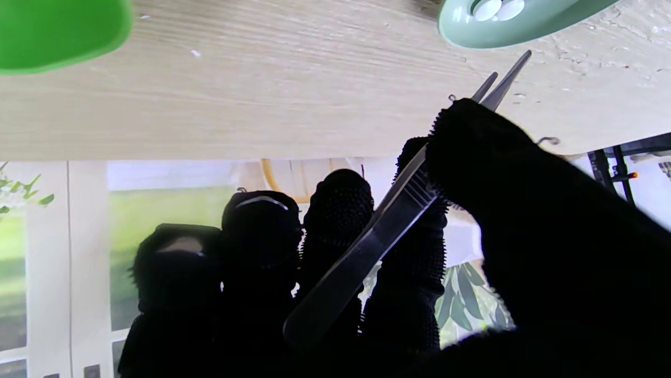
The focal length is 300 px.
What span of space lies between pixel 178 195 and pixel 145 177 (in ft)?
0.161

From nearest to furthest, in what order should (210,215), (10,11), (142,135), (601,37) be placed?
(10,11)
(601,37)
(142,135)
(210,215)

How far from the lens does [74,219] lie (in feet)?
1.171

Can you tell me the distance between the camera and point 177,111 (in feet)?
0.839

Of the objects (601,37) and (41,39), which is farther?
(601,37)

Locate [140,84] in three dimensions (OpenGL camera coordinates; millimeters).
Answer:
(-137, 74, -205)

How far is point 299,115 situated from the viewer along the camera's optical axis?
303mm

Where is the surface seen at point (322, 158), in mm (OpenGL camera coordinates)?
(-24, 52, -521)

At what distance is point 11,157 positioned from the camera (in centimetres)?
29.9

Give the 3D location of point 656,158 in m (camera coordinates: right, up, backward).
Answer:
(1.382, 0.133, -1.353)

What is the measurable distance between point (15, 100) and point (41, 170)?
8.03 inches

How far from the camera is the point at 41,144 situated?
27.9 centimetres

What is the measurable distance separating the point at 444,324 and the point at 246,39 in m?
0.538

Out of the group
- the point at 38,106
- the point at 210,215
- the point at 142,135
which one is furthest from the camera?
the point at 210,215

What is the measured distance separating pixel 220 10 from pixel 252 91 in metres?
0.092

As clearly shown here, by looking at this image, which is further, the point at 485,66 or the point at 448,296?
the point at 448,296

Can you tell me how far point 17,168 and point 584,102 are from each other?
2.277 ft

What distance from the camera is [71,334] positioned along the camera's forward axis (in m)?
0.334

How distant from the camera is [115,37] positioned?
0.355 ft

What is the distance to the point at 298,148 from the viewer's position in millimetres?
420

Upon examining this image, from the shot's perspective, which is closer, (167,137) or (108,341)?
(167,137)

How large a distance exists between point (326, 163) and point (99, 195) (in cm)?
32.9

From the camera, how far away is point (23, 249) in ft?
1.080
